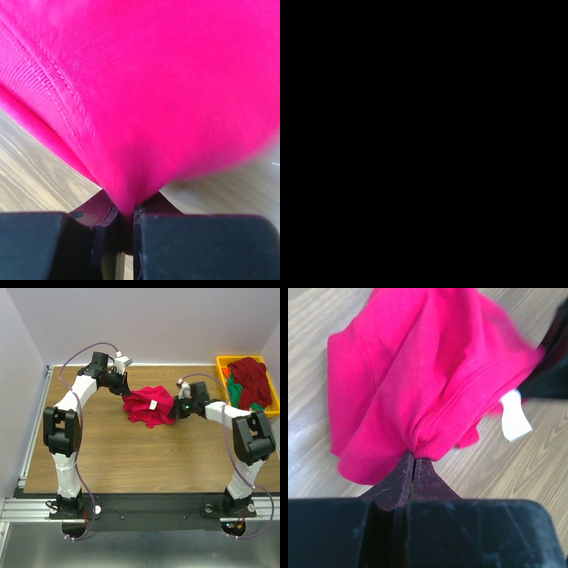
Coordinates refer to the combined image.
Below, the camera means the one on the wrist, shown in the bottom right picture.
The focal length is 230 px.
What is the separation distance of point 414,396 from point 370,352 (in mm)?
106

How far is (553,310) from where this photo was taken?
36.7cm

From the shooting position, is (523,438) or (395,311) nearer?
(395,311)

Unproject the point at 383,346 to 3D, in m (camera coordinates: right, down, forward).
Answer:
(-0.043, -0.079, 0.220)

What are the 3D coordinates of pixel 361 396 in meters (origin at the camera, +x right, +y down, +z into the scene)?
(-0.064, -0.031, 0.220)

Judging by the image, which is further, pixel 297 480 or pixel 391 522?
pixel 297 480

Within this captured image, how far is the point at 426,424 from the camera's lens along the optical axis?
0.440 feet

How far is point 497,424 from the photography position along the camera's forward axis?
33.1 cm

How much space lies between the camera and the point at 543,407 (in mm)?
367

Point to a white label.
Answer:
(515, 415)

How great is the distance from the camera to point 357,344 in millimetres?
221

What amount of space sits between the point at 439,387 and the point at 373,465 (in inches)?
2.73

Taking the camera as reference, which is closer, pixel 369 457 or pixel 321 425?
pixel 369 457

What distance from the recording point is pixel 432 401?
14.3 cm

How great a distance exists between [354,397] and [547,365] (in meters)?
0.20

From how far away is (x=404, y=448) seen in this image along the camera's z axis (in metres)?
0.14

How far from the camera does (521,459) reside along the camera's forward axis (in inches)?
13.84

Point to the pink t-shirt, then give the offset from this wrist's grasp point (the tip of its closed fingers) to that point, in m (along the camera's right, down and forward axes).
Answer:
(424,381), offset (0.005, -0.048, -0.003)

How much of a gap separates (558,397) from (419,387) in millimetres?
204
